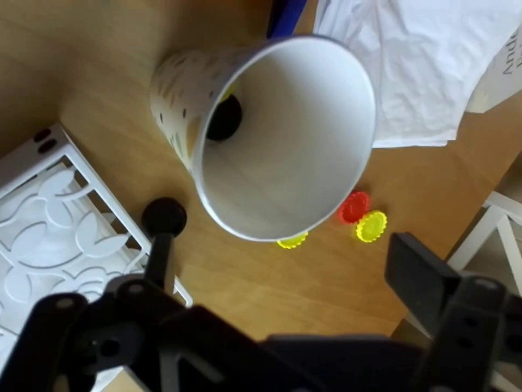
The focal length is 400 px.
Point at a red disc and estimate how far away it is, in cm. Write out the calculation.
Location: (354, 207)
Edges: (342, 221), (366, 193)
Span in pixels = √((366 − 342)² + (221 − 193)²) = 37 px
Real span ≈ 3.3 cm
Distance = focal length × real span ÷ span in pixels = 400 × 3.3 ÷ 37 = 35.7 cm
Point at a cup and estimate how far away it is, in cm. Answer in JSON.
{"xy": [277, 172], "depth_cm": 21.7}
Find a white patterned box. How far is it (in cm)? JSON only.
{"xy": [30, 236], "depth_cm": 21.8}
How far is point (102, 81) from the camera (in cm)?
23.4
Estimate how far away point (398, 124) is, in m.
0.329
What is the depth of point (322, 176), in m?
0.199
